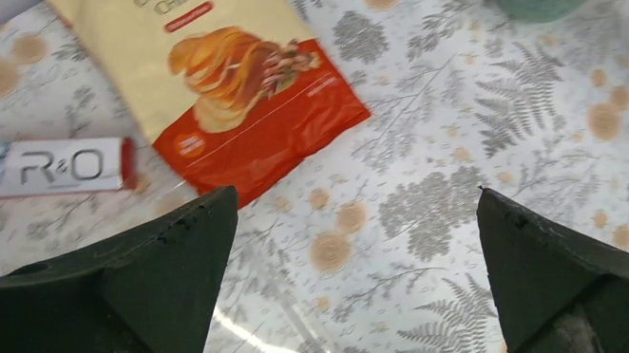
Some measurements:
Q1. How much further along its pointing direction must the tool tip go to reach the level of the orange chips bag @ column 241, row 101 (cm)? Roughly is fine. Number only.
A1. 21

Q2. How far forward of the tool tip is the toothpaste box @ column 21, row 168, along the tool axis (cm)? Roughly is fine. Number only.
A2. 12

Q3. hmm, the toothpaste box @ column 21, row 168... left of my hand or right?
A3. left

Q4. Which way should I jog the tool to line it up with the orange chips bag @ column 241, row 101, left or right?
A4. left

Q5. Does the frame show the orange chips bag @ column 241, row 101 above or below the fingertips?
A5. above

